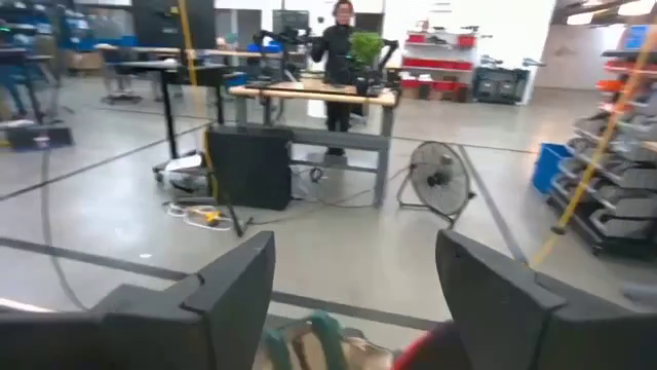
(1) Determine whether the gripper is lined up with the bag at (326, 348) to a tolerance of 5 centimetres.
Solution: No.
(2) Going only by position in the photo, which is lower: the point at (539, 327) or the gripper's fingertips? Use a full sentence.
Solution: The point at (539, 327) is lower in the photo.
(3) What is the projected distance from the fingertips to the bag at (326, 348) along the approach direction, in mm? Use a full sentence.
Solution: Measured along the approach axis, the fingertips are short of the bag at (326, 348) by 51 millimetres.
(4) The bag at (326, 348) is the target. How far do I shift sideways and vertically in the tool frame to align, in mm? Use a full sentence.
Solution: In the gripper's own frame, pointing the fingers straight at the bag at (326, 348) calls for a shift of 10 millimetres to the left and 100 millimetres down.
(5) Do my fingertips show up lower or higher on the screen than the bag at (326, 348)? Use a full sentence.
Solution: In the photo, the fingertips appear higher than the bag at (326, 348).
